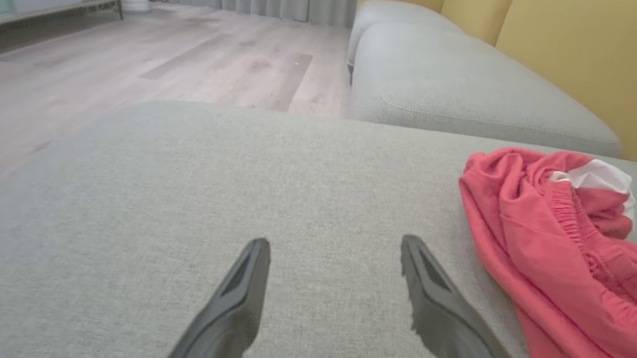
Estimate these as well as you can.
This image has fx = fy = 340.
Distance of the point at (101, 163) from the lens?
13.3 inches from the camera.
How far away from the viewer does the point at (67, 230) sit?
Somewhere near 10.0 inches.
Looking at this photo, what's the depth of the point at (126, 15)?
It's roughly 115.8 inches from the lens.
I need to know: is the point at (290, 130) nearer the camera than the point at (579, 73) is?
yes
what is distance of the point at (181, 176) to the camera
12.6 inches, roughly.
